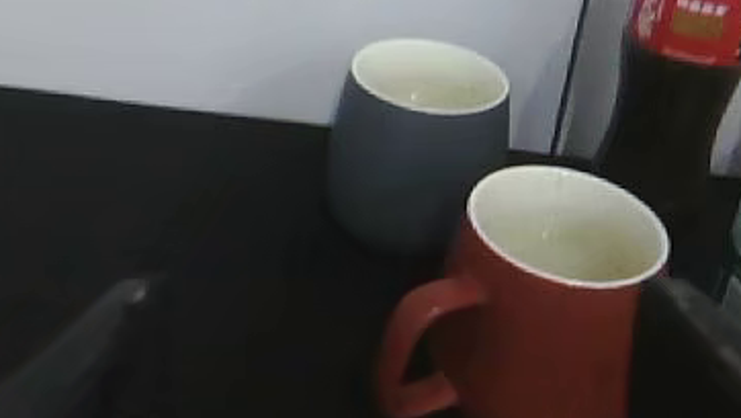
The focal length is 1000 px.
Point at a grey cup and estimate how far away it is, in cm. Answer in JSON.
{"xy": [418, 138], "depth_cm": 46.3}
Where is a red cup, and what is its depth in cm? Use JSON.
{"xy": [535, 308], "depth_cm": 35.9}
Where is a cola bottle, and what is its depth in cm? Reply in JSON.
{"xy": [701, 13], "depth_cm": 46.6}
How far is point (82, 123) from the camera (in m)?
0.57
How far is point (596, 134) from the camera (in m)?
0.61
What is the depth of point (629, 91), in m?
0.51
